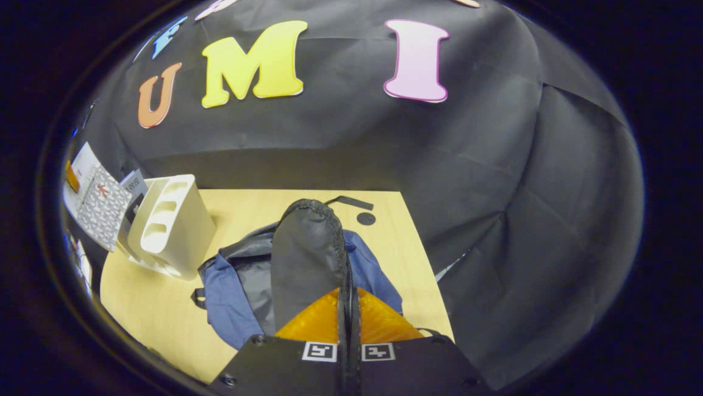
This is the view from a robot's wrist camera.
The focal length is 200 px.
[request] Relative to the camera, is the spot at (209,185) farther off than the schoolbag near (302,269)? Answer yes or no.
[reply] yes
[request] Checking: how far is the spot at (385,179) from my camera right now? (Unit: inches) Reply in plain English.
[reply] Measured from the camera, the spot at (385,179) is 26.3 inches away.
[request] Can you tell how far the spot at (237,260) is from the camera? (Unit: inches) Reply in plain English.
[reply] In camera coordinates, the spot at (237,260) has a depth of 15.8 inches.
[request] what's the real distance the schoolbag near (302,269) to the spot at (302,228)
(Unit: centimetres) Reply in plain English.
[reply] The spot at (302,228) lies at a distance from the schoolbag near (302,269) of about 4.4 centimetres.
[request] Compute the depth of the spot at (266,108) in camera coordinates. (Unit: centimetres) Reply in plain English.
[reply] From the viewpoint of this photo, the spot at (266,108) is 49.7 centimetres away.
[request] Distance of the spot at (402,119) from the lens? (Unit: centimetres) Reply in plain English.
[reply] Seen from the camera, the spot at (402,119) lies at a depth of 50.5 centimetres.
